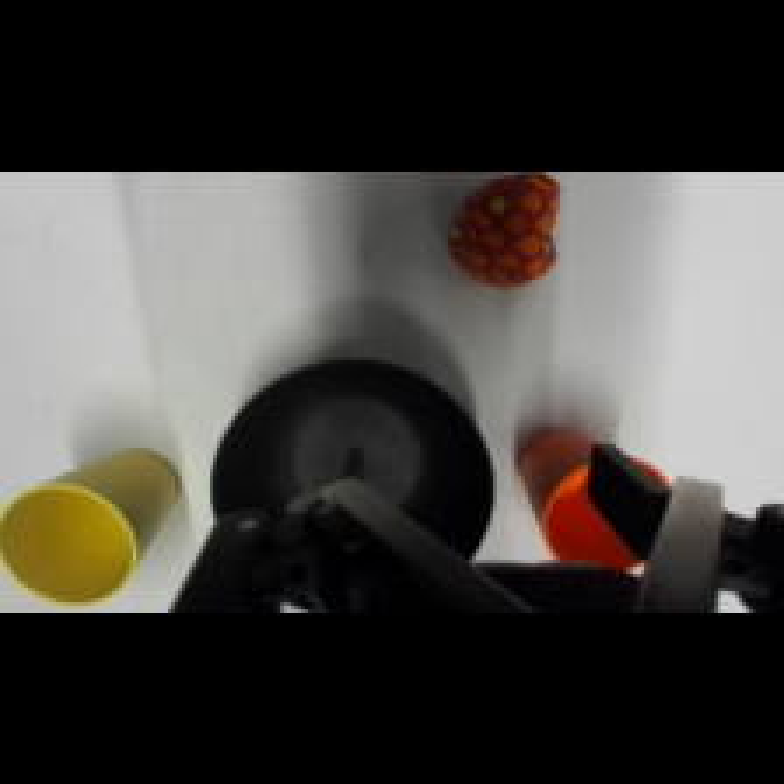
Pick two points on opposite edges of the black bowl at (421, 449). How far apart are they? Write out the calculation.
Real span ~ 16.0 cm
Edge pixels: (232, 428), (491, 472)
Span in pixels = sqrt((491 - 232)**2 + (472 - 428)**2) = 263 px
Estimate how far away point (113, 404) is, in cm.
30.5
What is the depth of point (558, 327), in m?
0.302
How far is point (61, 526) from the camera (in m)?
0.282
